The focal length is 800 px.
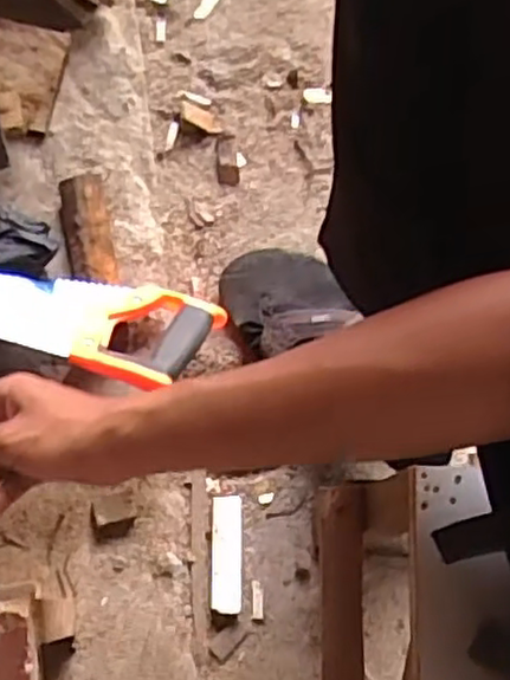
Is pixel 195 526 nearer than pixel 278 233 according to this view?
Yes

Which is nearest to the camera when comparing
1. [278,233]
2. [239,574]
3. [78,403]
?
[78,403]

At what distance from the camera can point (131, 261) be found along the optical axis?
809mm

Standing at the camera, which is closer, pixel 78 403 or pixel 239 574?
pixel 78 403

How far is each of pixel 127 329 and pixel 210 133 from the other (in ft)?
0.855

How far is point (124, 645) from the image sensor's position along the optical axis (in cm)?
68.3

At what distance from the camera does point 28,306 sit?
741 mm

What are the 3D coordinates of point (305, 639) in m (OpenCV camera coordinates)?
(0.049, 0.287, 0.740)

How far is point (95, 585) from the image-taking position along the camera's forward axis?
2.282 feet

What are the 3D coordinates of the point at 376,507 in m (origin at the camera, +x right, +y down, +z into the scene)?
(0.101, 0.141, 0.661)

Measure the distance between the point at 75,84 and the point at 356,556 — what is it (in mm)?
561

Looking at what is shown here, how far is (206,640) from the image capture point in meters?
0.719

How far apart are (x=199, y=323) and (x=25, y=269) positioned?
0.172m

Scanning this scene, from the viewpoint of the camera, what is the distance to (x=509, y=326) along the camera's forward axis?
1.333ft

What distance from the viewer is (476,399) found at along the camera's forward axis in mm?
421

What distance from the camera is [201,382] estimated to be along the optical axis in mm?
460

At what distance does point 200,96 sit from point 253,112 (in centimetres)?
6.1

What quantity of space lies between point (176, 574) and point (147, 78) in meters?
0.531

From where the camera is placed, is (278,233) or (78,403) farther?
(278,233)

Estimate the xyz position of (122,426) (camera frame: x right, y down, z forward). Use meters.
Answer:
(-0.078, 0.052, 0.460)

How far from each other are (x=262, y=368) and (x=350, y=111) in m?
0.176

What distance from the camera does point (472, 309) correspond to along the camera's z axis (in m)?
0.414

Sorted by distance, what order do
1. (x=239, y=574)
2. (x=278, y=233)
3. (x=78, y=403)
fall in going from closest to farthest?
(x=78, y=403)
(x=239, y=574)
(x=278, y=233)
